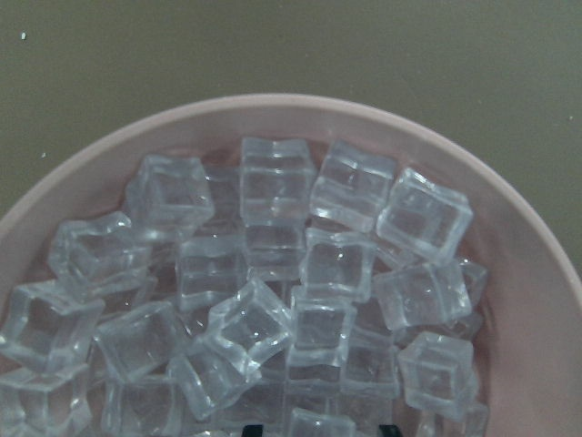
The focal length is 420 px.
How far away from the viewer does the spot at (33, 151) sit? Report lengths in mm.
208mm
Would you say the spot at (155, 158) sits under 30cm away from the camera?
yes
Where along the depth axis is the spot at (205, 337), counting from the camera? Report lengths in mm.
150mm
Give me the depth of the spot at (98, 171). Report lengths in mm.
122mm
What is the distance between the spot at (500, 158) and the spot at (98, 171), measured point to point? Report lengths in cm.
19.7cm
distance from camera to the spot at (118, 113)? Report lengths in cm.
21.1cm
